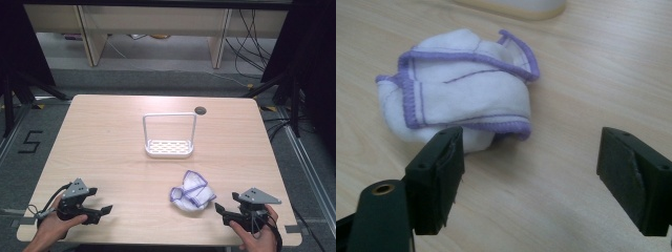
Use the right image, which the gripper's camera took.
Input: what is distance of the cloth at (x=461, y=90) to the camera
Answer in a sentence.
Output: The camera is separated from the cloth at (x=461, y=90) by 0.145 m.
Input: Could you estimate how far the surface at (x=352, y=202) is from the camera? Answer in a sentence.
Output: The distance between the lens and the surface at (x=352, y=202) is 0.164 m.
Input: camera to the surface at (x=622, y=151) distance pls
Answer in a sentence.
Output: Measured from the camera, the surface at (x=622, y=151) is 0.079 m away.
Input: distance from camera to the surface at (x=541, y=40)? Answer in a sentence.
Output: Along the camera's viewing axis, the surface at (x=541, y=40) is 0.237 m out.
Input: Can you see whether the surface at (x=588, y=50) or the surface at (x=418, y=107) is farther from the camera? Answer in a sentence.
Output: Between the surface at (x=588, y=50) and the surface at (x=418, y=107), the greater distance from the camera belongs to the surface at (x=588, y=50).
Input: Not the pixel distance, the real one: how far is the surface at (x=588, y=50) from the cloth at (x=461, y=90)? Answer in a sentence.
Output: Measured point to point, the surface at (x=588, y=50) and the cloth at (x=461, y=90) are 0.140 m apart.
